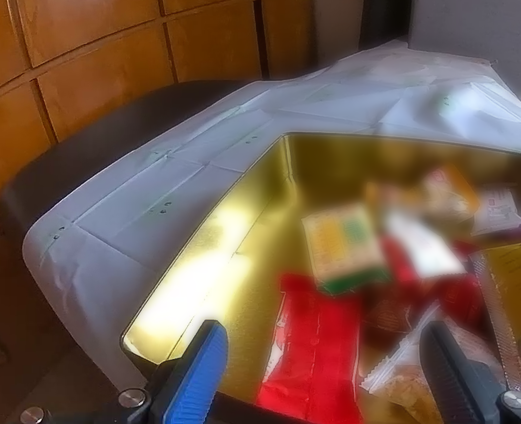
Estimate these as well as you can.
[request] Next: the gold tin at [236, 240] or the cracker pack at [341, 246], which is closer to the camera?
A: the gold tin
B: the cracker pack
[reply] B
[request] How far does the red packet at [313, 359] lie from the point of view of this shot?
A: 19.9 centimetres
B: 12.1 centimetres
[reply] A
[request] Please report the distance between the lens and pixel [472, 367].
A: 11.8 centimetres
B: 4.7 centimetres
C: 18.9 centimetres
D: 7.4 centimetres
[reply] D
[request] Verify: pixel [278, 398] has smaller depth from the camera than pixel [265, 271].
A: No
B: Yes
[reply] B
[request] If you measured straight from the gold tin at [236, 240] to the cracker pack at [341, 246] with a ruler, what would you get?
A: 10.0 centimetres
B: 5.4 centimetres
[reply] A
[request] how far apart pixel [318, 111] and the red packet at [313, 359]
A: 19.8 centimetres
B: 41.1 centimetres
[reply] B
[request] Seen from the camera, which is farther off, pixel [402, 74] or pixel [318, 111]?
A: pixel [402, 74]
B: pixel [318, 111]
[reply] A
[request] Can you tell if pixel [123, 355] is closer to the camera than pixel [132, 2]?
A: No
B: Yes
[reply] B
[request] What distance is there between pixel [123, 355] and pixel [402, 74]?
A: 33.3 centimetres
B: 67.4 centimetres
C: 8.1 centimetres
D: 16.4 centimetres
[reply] B
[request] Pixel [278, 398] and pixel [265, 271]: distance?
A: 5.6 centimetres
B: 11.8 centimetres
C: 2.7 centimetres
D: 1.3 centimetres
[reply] B
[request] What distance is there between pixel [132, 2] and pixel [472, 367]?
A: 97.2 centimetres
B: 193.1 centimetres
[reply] A
